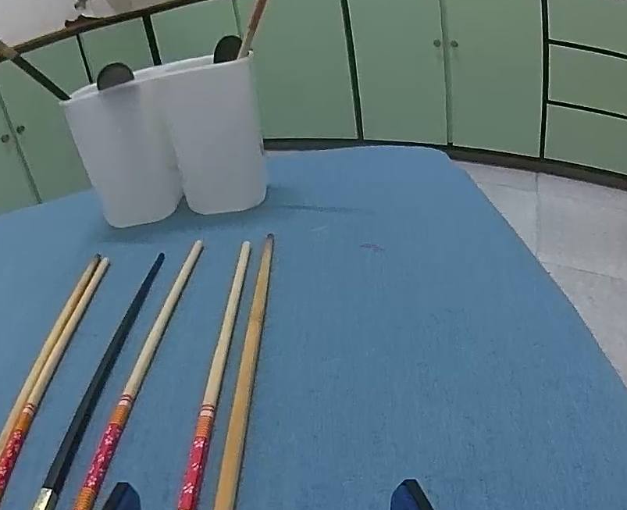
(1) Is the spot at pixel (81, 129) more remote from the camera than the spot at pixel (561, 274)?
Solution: No.
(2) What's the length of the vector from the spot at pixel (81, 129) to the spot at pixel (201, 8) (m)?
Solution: 1.88m.
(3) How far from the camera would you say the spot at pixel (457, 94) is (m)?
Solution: 1.72m.
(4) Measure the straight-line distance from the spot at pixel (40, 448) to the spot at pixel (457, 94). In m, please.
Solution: 1.82m.
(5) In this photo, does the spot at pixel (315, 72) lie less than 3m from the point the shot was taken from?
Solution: Yes.
